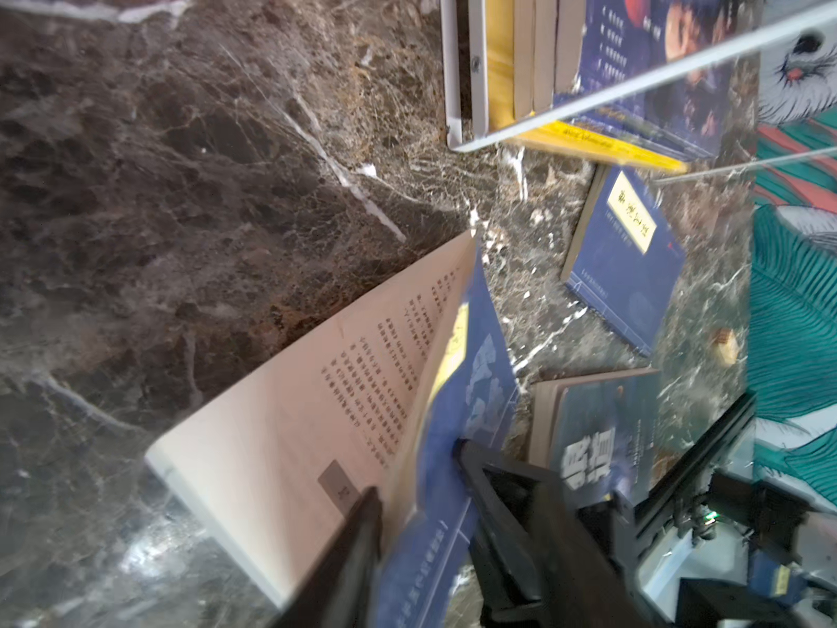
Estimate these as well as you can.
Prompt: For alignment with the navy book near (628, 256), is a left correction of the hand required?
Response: no

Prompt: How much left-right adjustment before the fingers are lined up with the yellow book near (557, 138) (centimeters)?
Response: Looks like 7.2 cm to the right.

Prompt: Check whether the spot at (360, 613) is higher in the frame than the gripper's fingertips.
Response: No.

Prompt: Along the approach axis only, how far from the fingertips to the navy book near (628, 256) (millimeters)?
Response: Roughly 280 mm.

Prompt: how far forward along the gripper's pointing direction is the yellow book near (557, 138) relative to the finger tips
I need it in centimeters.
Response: Close to 19.3 cm.

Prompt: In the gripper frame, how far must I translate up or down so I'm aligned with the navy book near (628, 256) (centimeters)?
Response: It's 3.4 cm down in the gripper's frame.

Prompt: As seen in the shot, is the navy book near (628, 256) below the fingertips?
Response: No.

